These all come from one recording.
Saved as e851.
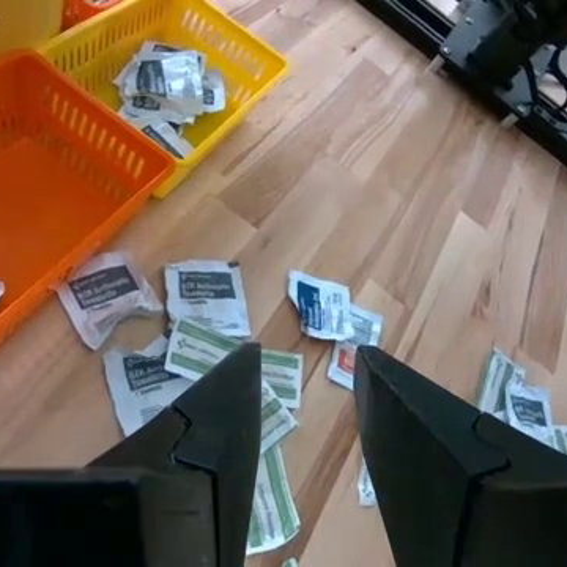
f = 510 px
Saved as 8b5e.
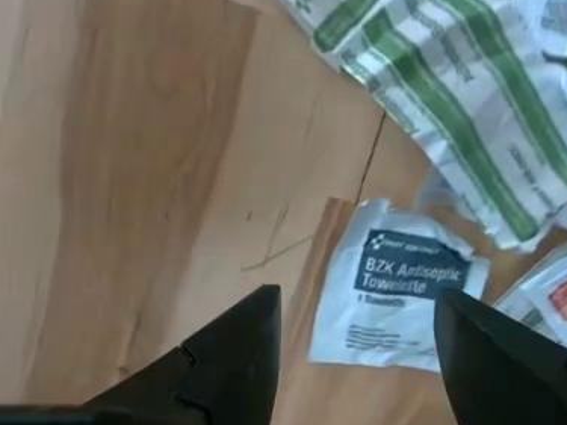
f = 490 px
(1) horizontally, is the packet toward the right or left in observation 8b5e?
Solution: right
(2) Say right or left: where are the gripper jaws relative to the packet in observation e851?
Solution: right
